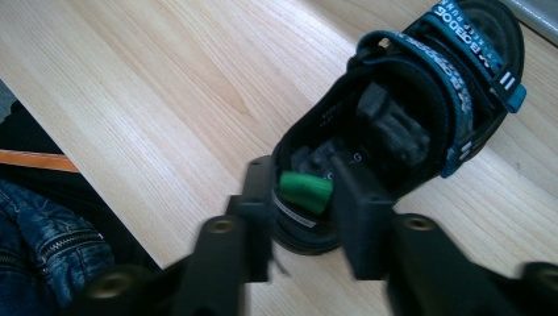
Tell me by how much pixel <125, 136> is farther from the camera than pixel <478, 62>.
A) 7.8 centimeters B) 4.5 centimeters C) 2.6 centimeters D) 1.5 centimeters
A
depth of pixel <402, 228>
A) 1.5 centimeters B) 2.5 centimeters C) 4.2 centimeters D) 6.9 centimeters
D
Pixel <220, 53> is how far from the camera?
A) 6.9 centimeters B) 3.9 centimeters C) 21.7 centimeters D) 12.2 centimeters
C
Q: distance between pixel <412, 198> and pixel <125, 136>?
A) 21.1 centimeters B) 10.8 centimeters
A
